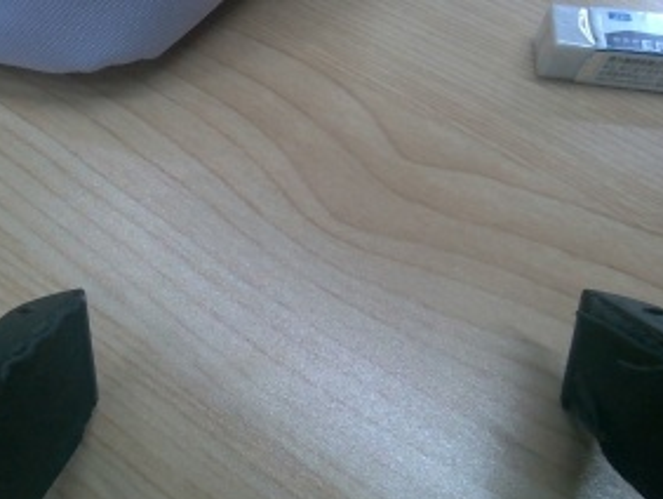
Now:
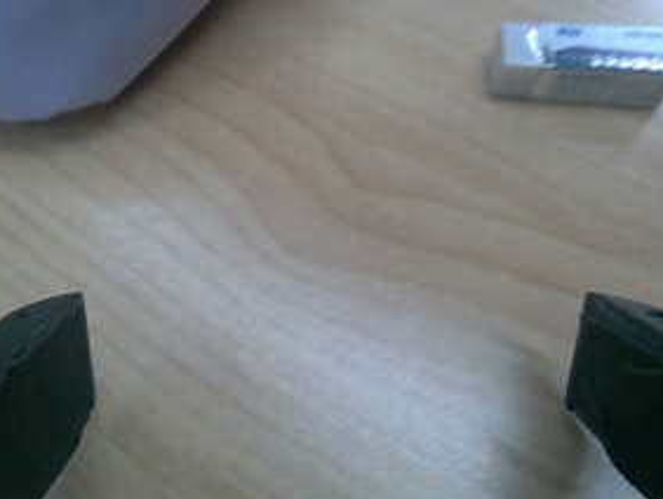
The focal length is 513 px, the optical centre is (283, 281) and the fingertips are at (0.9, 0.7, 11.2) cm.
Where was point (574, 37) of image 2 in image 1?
[625, 21]
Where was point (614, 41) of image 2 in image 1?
out of view
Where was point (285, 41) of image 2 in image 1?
[330, 13]
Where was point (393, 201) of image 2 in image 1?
[440, 173]
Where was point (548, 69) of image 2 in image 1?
[599, 51]
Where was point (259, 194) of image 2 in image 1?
[305, 159]
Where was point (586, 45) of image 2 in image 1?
[636, 30]
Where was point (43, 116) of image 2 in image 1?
[86, 69]
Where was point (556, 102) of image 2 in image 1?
[602, 86]
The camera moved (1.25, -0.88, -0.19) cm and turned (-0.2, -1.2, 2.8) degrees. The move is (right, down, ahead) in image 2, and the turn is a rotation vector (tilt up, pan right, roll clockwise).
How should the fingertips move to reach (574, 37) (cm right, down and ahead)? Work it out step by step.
Match in image 1: (625, 21)
Lens distortion: small
Corrected for the turn = (625, 21) rotated by (0.2, 1.2, -2.8) degrees = (628, -2)
Parallax in x = 628 - 574 = 54 px
Pixels from centre = 628 - 283 = 345 px
Depth = (focal length · move right - pixels from centre · move ahead) / parallax = (513 · 1.25 - 345 · (-0.19)) / 54 = (641.25 - (-65.55)) / 54 = 706.8 / 54 = 13.1 cm
Right of the camera = (x - centre x) · depth / focal length = (574 - 283) · 13.1 / 513 = 7.4 cm
Down from the camera = (y - centre y) · depth / focal length = (37 - 281) · 13.1 / 513 = -6.2 cm
Offset = (right, down, depth) - fingertips = (7.4, -6.2, 13.1) - (0.9, 0.7, 11.2) = (6.5, -6.9, 1.9) cm
Between the fingers? no
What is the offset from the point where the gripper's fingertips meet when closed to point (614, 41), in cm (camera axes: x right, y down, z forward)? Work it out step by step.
Match in image 1: out of view, so can't triangulate
Depth by eye ≈ 12.9 cm
Right of the camera = (x - centre x) · depth / focal length = (614 - 283) · 12.9 / 513 = 8.3 cm
Down from the camera = (y - centre y) · depth / focal length = (41 - 281) · 12.9 / 513 = -6.0 cm
Offset = (right, down, depth) - fingertips = (8.3, -6.0, 12.9) - (0.9, 0.7, 11.2) = (7.4, -6.7, 1.7) cm
Between the fingers? no
